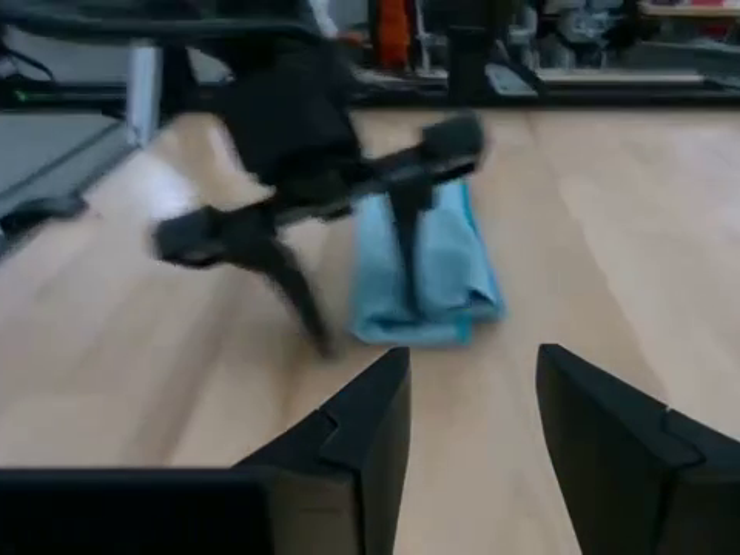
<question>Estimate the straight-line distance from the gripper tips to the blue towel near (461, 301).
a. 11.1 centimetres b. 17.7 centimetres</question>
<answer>b. 17.7 centimetres</answer>
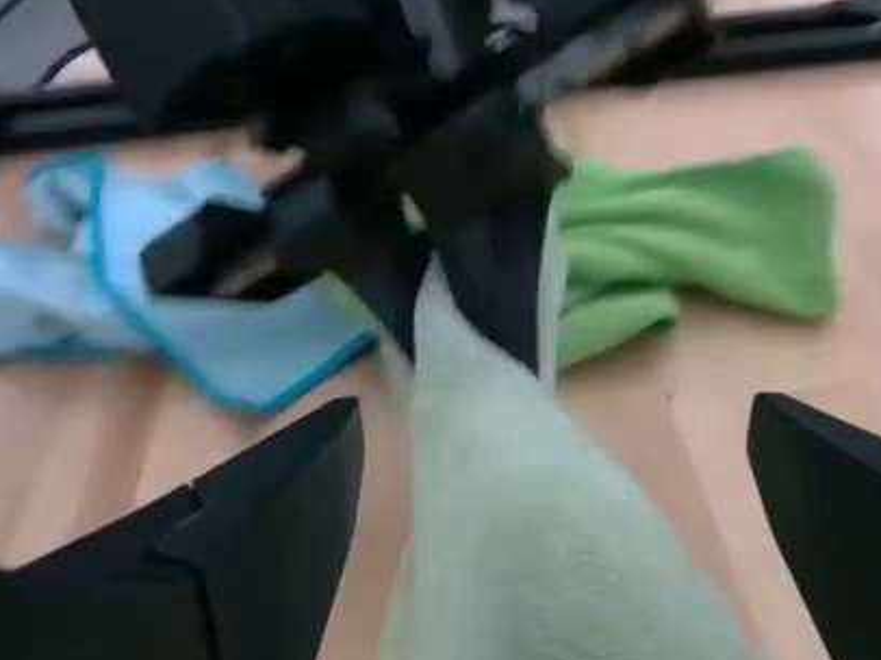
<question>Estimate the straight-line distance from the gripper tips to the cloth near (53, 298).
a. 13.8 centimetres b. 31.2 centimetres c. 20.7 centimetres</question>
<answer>b. 31.2 centimetres</answer>
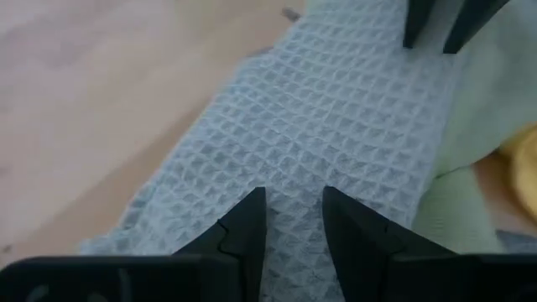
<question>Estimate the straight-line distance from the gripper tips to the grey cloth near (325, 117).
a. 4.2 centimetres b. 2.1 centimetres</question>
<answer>a. 4.2 centimetres</answer>
